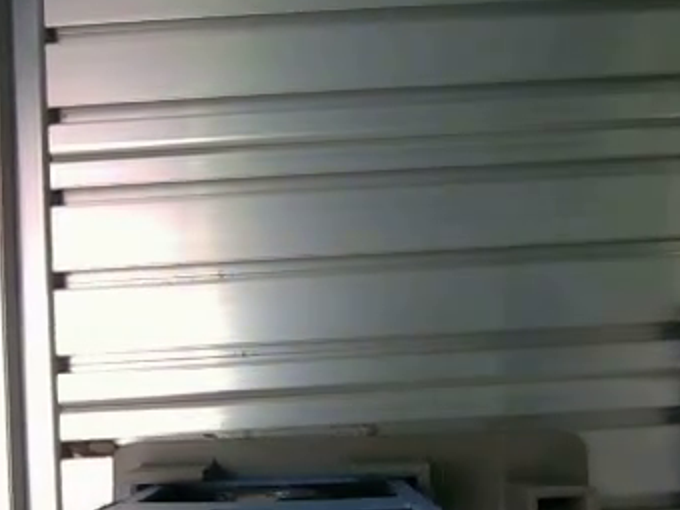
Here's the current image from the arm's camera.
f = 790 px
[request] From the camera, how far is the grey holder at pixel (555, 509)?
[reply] 13.2 in
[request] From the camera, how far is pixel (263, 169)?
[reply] 15.0 in
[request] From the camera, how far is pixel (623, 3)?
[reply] 15.8 in
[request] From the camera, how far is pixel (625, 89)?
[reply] 15.5 in
